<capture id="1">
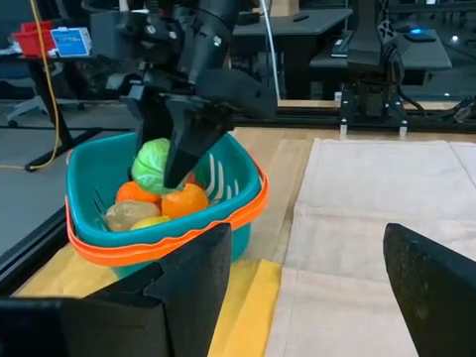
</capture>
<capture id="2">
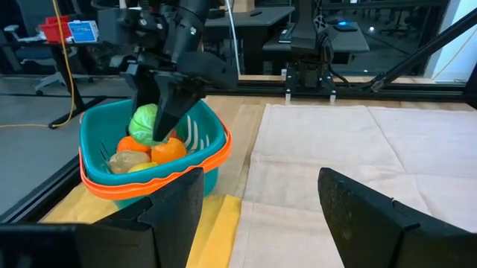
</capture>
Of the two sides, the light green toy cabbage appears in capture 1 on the left.
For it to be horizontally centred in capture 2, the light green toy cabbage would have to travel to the right.
